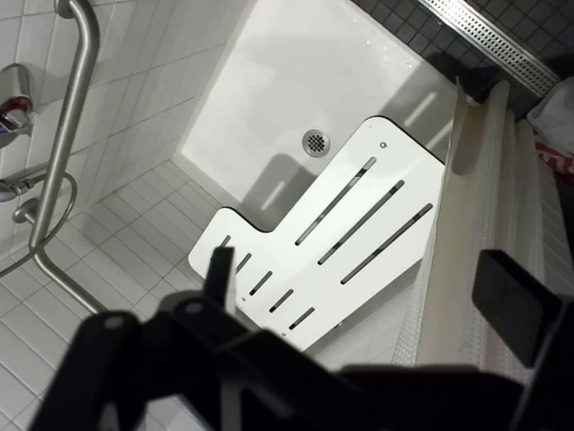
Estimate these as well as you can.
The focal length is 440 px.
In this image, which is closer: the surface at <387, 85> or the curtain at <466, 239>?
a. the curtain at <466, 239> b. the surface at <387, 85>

a.

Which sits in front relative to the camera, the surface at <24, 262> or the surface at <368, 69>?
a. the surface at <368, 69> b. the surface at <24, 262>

b.

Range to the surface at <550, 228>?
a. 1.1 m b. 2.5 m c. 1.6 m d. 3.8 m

a.

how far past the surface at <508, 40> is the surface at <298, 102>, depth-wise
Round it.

0.4 m

